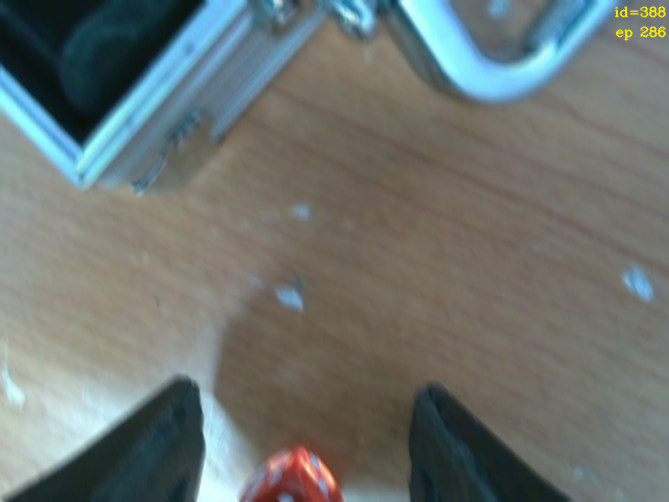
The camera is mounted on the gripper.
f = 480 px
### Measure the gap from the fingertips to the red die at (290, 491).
0.7 inches

